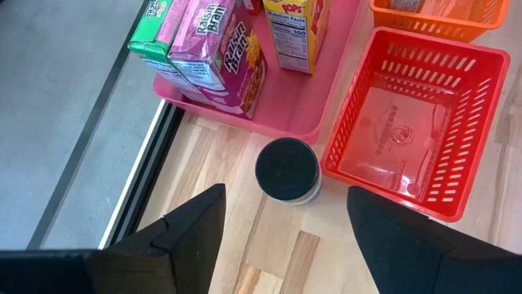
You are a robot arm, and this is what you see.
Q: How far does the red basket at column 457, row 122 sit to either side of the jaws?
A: Right 17.7cm
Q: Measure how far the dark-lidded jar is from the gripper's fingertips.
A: Approx. 7.3cm
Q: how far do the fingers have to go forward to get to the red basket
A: Approx. 15.1cm
